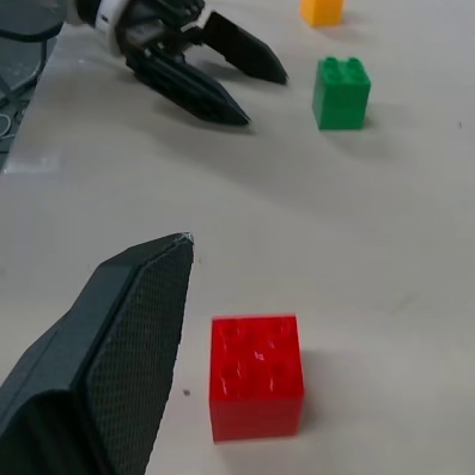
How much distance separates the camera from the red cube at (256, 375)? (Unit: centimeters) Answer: Roughly 15.7 centimeters.
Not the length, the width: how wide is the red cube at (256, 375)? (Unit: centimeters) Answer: Roughly 3.1 centimeters.
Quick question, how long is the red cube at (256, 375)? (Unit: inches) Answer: Roughly 1.7 inches.
